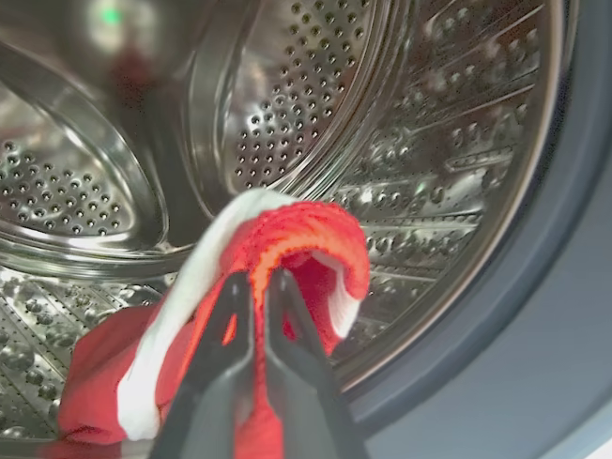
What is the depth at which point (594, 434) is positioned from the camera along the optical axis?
0.182 meters

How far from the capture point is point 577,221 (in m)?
0.193

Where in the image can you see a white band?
[174,321]

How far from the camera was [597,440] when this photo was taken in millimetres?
180

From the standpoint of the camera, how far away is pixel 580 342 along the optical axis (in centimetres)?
19.2

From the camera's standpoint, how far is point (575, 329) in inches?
7.67

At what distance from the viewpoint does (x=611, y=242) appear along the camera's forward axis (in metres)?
0.181

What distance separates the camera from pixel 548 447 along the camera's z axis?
19.3 cm
